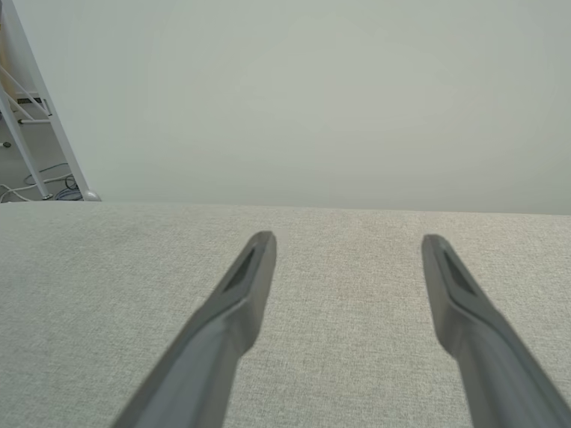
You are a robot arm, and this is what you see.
* **the surface at column 340, row 215 distance to camera (inches):** 18.4
* **the surface at column 549, row 41 distance to camera (inches):** 18.7
* **the surface at column 346, row 359 distance to camera (inches):** 10.6
* **the surface at column 290, row 185 distance to camera (inches):** 29.0
* **the surface at column 85, row 177 distance to camera (inches):** 35.0
* **the surface at column 273, row 413 distance to camera (inches):** 9.6
